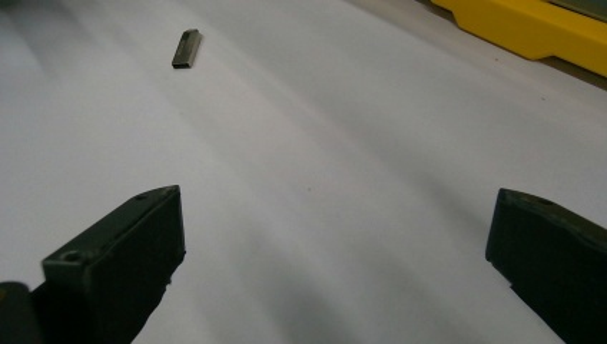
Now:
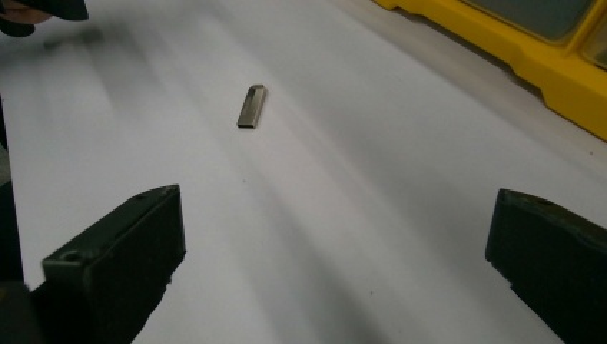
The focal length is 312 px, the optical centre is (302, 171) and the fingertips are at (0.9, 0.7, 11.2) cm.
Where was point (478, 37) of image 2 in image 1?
out of view
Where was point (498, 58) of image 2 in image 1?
out of view
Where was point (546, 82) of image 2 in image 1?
[458, 4]
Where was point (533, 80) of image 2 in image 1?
[445, 5]
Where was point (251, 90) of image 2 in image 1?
[186, 34]
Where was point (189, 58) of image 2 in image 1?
[120, 13]
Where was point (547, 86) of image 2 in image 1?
[458, 8]
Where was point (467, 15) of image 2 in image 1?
out of view
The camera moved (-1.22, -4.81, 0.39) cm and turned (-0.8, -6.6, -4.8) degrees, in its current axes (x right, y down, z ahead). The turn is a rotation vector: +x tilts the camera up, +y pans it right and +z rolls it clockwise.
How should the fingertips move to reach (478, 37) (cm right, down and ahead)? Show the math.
Same point in image 1: out of view, so can't triangulate
Estimated depth ≈ 20.2 cm
Right of the camera = (x - centre x) × depth / focal length = (478 - 302) × 20.2 / 312 = 11.4 cm
Down from the camera = (y - centre y) × depth / focal length = (37 - 171) × 20.2 / 312 = -8.7 cm
From the fingertips = (right, down, depth) - fingertips = (11.4, -8.7, 20.2) - (0.9, 0.7, 11.2) = (10.5, -9.4, 9.0) cm
Between the fingers? no
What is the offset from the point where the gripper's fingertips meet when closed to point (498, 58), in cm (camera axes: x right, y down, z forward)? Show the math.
Same point in image 1: out of view, so can't triangulate
Estimated depth ≈ 19.7 cm
Right of the camera = (x - centre x) × depth / focal length = (498 - 302) × 19.7 / 312 = 12.4 cm
Down from the camera = (y - centre y) × depth / focal length = (58 - 171) × 19.7 / 312 = -7.1 cm
From the fingertips = (right, down, depth) - fingertips = (12.4, -7.1, 19.7) - (0.9, 0.7, 11.2) = (11.5, -7.8, 8.5) cm
Between the fingers? no
